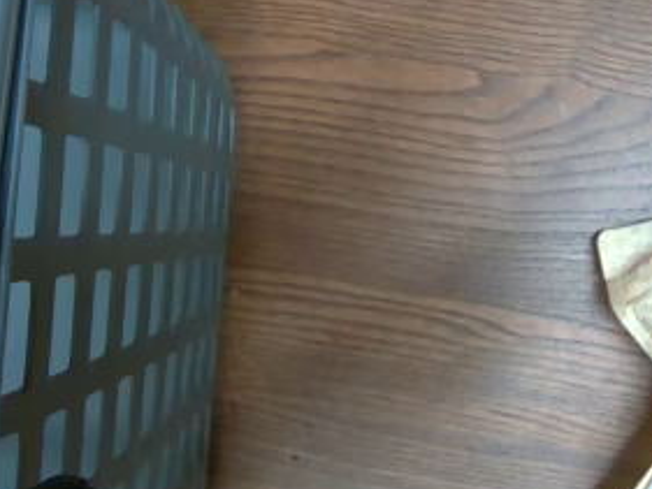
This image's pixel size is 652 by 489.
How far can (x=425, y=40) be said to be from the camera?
0.40 metres

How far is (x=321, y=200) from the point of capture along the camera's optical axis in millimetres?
415

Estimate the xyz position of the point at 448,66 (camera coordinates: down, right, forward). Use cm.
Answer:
(-9.6, 6.7, 40.1)

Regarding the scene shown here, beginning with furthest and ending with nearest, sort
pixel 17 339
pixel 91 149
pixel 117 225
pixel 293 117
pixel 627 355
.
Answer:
pixel 293 117 > pixel 627 355 > pixel 117 225 > pixel 91 149 > pixel 17 339

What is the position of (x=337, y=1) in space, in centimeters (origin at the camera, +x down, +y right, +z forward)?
(-13.1, 0.8, 41.2)

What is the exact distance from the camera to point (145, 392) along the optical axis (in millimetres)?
276

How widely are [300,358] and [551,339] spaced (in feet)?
0.45

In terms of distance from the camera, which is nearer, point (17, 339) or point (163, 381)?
point (17, 339)

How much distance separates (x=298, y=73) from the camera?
0.42m

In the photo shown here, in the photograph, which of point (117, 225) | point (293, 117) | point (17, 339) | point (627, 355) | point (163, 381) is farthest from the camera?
point (293, 117)

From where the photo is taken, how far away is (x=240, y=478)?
426 mm

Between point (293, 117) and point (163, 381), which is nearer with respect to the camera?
point (163, 381)

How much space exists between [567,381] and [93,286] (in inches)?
10.39

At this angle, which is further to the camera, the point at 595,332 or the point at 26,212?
the point at 595,332

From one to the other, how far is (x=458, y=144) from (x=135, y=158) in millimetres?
203

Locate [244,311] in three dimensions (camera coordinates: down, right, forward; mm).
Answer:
(37, -42, 424)

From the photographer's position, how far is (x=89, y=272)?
212 millimetres

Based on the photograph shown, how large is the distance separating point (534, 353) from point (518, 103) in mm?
135

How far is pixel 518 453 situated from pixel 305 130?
0.686 ft

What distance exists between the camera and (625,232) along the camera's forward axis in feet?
1.22

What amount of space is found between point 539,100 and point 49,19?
0.28 m

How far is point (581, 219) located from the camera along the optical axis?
387 mm

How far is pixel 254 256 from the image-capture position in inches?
16.63
